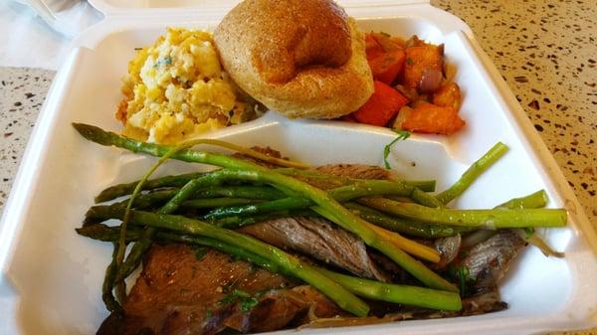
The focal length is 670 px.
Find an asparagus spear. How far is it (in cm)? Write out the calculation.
Pixel: (340, 278)
Edge pixels: (78, 231), (460, 305)
Size in pixels = sqrt((460 - 78)^2 + (305 - 231)^2) = 389 px
Actual size: about 15.7 cm
Depth = focal length * actual size / size in pixels = 670 * 15.7 / 389 = 27.0 cm
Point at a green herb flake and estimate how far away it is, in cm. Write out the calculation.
Pixel: (389, 146)
Edge pixels: (383, 162), (403, 130)
Size in pixels = sqrt((403 - 383)^2 + (162 - 130)^2) = 38 px
Actual size: about 1.8 cm
Depth = focal length * actual size / size in pixels = 670 * 1.8 / 38 = 31.7 cm
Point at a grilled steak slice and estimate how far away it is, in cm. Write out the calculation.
Pixel: (318, 243)
Edge pixels: (243, 227), (388, 278)
Size in pixels = sqrt((388 - 243)^2 + (278 - 227)^2) = 154 px
Actual size: about 6.5 cm
Depth = focal length * actual size / size in pixels = 670 * 6.5 / 154 = 28.3 cm
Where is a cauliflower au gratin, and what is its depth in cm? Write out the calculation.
Pixel: (179, 90)
Edge pixels: (119, 104), (229, 79)
Size in pixels = sqrt((229 - 119)^2 + (104 - 79)^2) = 113 px
Actual size: about 5.4 cm
Depth = focal length * actual size / size in pixels = 670 * 5.4 / 113 = 32.0 cm
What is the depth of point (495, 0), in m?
0.441
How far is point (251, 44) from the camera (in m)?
0.309
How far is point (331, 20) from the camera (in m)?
0.318
